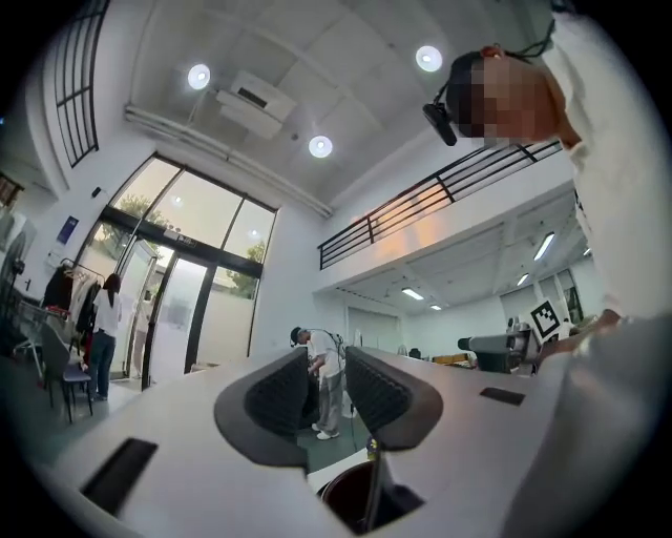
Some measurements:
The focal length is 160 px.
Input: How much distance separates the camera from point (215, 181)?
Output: around 122.1 inches
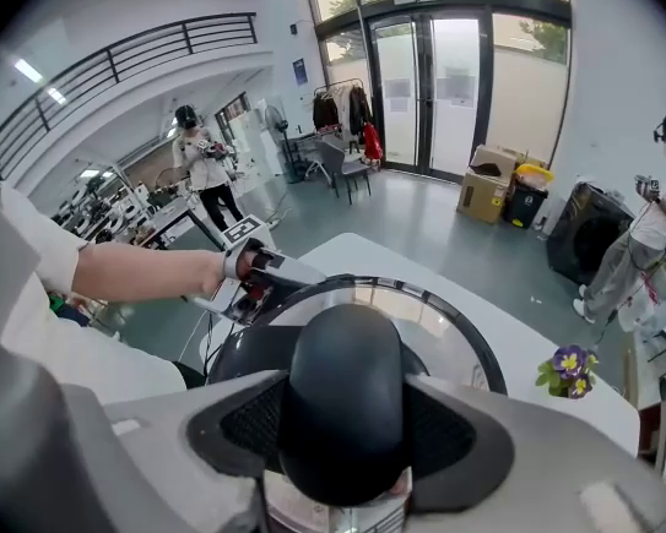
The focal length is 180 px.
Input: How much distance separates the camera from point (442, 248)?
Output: around 63.9 inches
